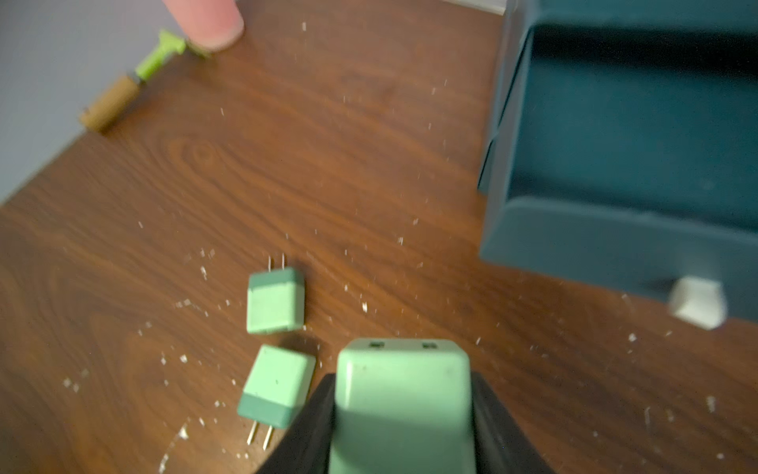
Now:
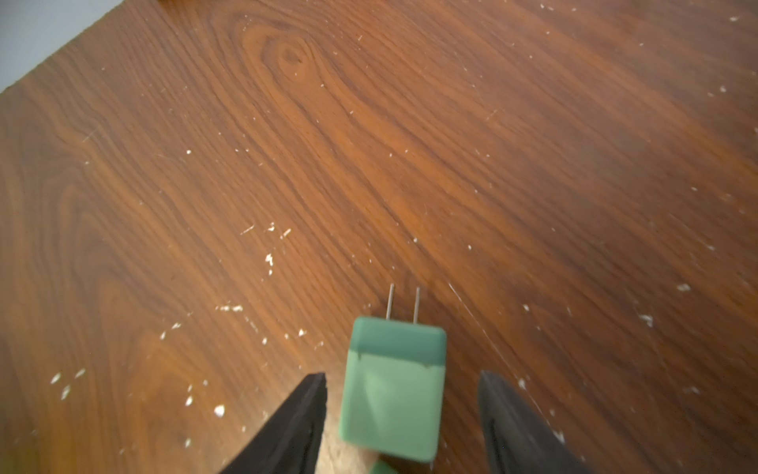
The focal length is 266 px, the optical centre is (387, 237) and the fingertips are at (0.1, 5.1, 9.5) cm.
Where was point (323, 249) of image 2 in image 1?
[236, 255]
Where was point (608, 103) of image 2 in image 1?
[378, 143]
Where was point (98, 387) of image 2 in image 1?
[99, 376]
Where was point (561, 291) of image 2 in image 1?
[361, 240]
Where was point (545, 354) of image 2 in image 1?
[356, 270]
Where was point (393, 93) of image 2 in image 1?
[267, 161]
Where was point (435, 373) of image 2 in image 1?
[290, 286]
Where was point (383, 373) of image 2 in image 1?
[264, 295]
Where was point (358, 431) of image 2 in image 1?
[254, 323]
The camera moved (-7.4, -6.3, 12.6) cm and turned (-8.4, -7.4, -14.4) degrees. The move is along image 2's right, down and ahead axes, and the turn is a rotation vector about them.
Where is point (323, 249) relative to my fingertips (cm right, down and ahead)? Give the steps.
Same point in image 1: (236, 255)
Lens distortion: small
Without the rotation = (236, 255) rotated by (8.4, 7.4, 14.4) degrees = (282, 184)
Parallax in y = 184 − 249 = -65 px
Pixels from centre = 184 − 237 = -53 px
Depth = (focal length × move down − pixels from centre × move ahead) / parallax = (266 × (-6.3) − (-53) × 12.6) / (-65) = (-1675.8 − (-667.8)) / (-65) = -1008 / (-65) = 15.5 cm
Right of the camera = (x − centre x) × depth / focal length = (323 − 387) × 15.5 / 266 = -3.7 cm
Down from the camera = (y − centre y) × depth / focal length = (249 − 237) × 15.5 / 266 = 0.7 cm
From the fingertips = (right, down, depth) − fingertips = (-3.7, 0.7, 15.5) − (0.1, 5.1, 9.5) = (-3.8, -4.4, 6.0) cm
Between the fingers? no
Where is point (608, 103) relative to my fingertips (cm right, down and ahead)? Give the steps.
Same point in image 1: (378, 143)
Lens distortion: small
Without the rotation = (378, 143) rotated by (8.4, 7.4, 14.4) degrees = (443, 101)
Parallax in x = 443 − 608 = -165 px
Pixels from centre = 443 − 387 = 56 px
Depth = (focal length × move right − pixels from centre × move ahead) / parallax = (266 × (-7.4) − 56 × 12.6) / (-165) = (-1968.4 − 705.6) / (-165) = -2674 / (-165) = 16.2 cm
Right of the camera ≈ 13.4 cm
Down from the camera ≈ -7.7 cm
From the fingertips = (right, down, depth) − fingertips = (13.4, -7.7, 16.2) − (0.1, 5.1, 9.5) = (13.3, -12.8, 6.7) cm
Between the fingers? no
